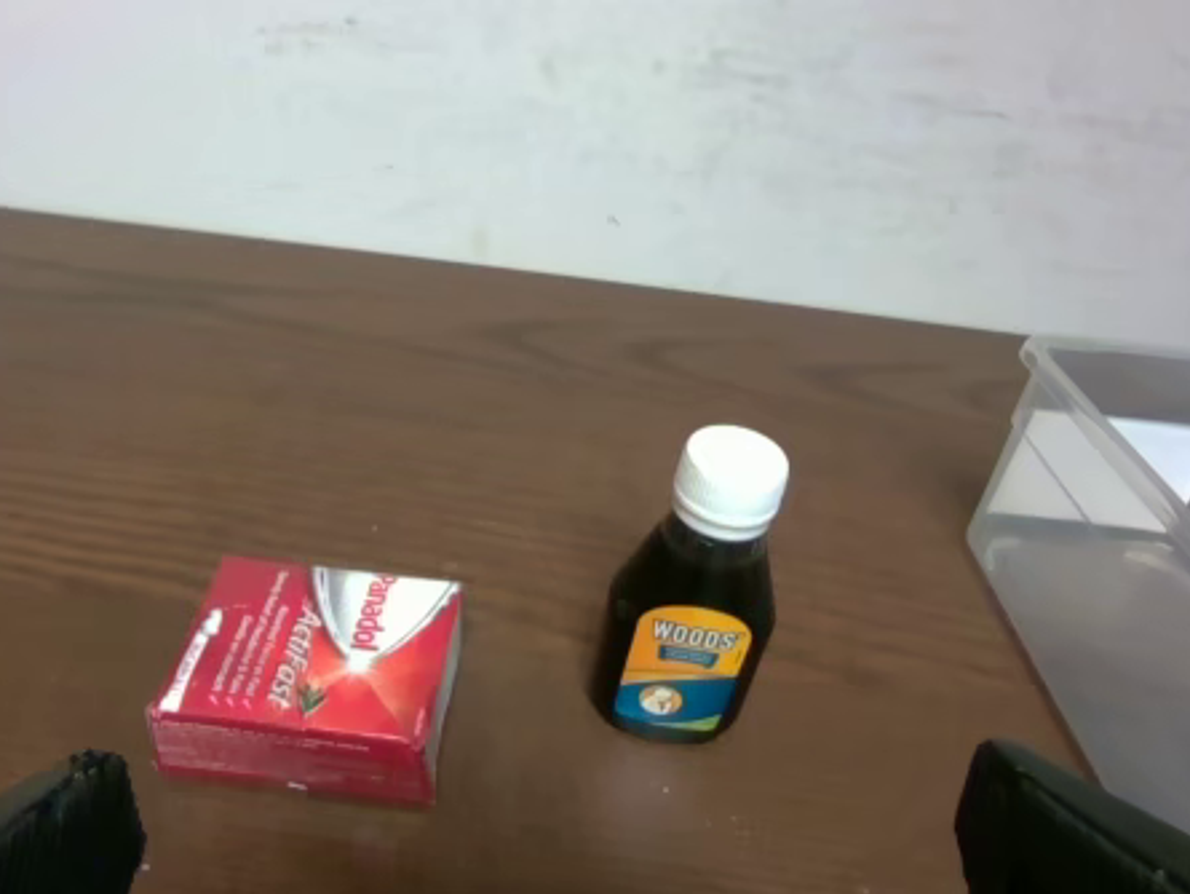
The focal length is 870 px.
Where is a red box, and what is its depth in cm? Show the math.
Pixel: (314, 678)
Endpoints: (179, 659), (449, 696)
Span in pixels = √((449 - 179)² + (696 - 659)²) = 273 px
True span ≈ 8.4 cm
Distance from the camera = focal length · true span / span in pixels = 870 · 8.4 / 273 = 26.8 cm
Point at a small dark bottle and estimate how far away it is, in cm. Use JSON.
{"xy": [688, 622], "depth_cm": 26.4}
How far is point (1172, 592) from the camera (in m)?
0.282
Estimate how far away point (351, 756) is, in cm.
25.8
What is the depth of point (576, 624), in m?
0.341
